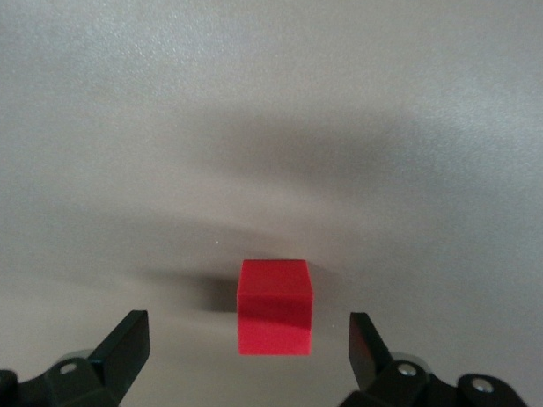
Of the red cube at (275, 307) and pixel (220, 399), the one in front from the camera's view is the red cube at (275, 307).
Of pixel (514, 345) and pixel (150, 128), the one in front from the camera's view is pixel (150, 128).
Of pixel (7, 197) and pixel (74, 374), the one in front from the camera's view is pixel (74, 374).
